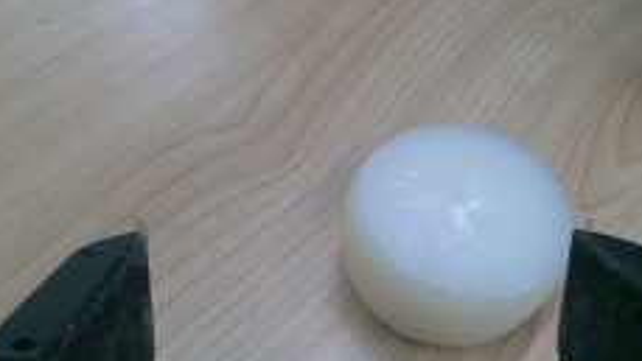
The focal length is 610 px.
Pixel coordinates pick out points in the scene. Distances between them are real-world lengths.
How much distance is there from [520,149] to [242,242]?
93mm

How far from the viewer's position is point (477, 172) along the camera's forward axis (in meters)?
0.176

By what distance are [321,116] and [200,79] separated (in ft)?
0.172

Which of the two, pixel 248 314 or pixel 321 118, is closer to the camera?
pixel 248 314

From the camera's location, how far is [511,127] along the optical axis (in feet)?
0.780

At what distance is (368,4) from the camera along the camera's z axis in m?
0.279

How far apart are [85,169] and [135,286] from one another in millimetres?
146

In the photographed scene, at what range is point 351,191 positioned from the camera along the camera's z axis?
0.180 metres

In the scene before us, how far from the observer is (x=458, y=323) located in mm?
161

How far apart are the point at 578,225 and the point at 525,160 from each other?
0.149 feet

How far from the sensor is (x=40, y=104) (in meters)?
0.240

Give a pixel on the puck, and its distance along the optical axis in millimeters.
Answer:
[455, 233], 164 millimeters

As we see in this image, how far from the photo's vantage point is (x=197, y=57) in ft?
0.843

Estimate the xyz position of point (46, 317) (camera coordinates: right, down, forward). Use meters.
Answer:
(-0.033, 0.017, 0.071)

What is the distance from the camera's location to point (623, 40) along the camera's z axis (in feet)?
0.880

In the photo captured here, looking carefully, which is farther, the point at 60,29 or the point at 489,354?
the point at 60,29

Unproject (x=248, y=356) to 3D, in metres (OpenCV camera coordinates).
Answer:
(-0.022, 0.054, 0.180)

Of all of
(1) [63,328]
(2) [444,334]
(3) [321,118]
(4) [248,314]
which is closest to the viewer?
(1) [63,328]
